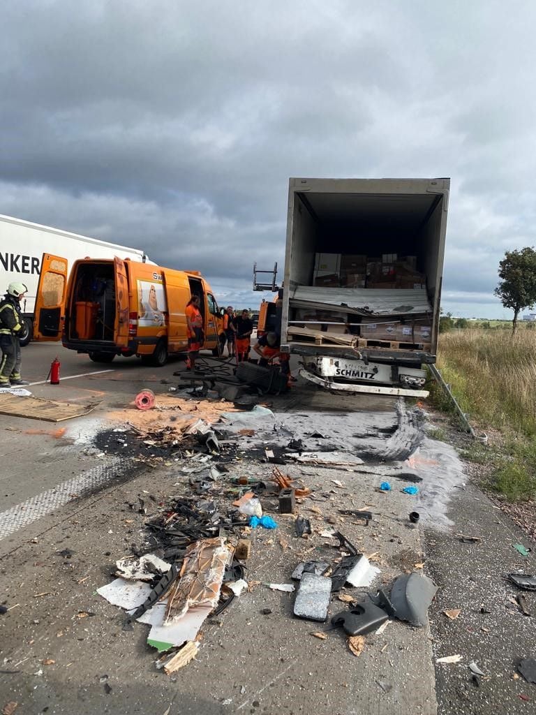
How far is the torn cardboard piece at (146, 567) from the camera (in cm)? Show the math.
Endpoints: (115, 565), (171, 565)
Physical size: about 34.3 cm
Size in pixels = 171 - 115 = 56 px
Focal length: about 490 px
Distance = focal length * physical size / size in pixels = 490 * 34.3 / 56 = 300.1 cm
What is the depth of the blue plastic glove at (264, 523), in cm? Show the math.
Endpoints: (248, 521), (276, 523)
Physical size: about 21.2 cm
Size in pixels = sqrt((276 - 248)^2 + (523 - 521)^2) = 28 px
Distance = focal length * physical size / size in pixels = 490 * 21.2 / 28 = 371.0 cm
